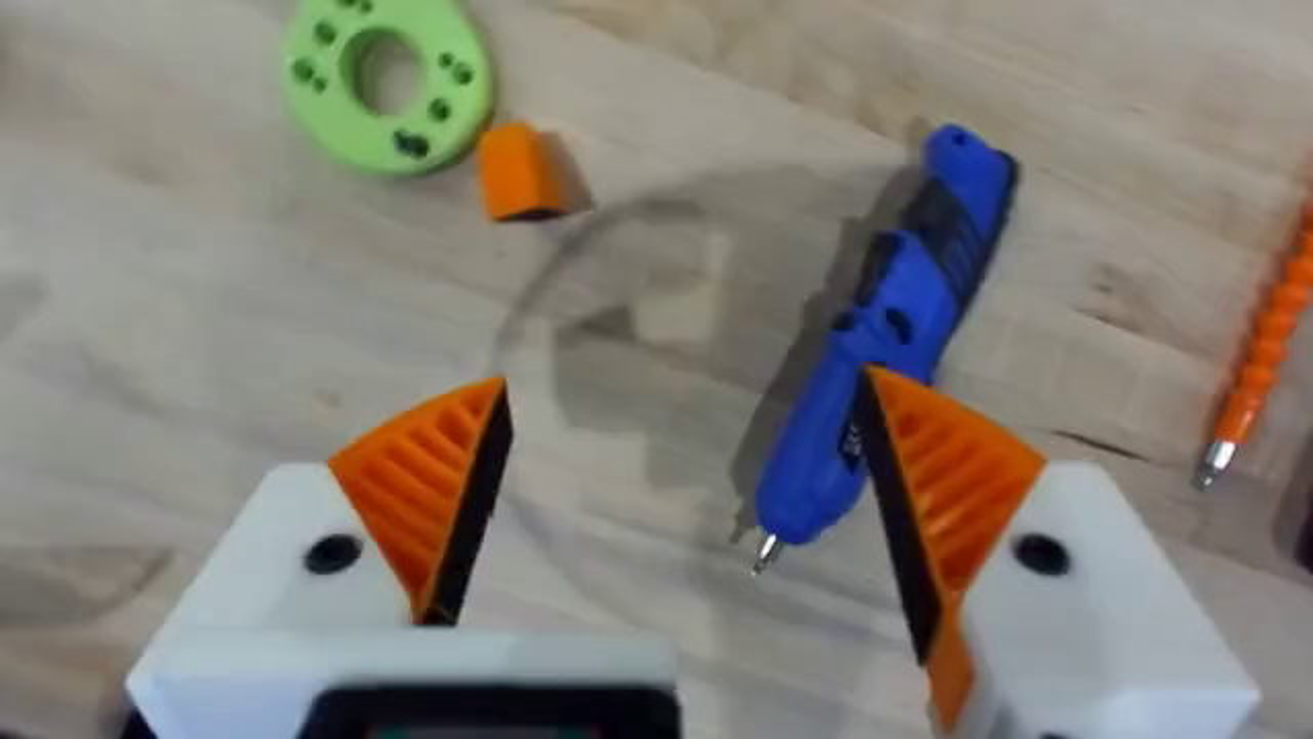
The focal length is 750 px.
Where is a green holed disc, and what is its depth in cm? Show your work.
Location: (403, 142)
Edge pixels: (286, 87), (491, 87)
Size in pixels = 491 - 286 = 205 px
Real size ~ 8.9 cm
Distance = focal length * real size / size in pixels = 750 * 8.9 / 205 = 32.6 cm
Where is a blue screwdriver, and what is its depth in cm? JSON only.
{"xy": [928, 259], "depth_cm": 33.3}
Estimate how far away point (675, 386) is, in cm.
37.8
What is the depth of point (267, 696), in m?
0.106
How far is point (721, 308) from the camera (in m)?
0.372
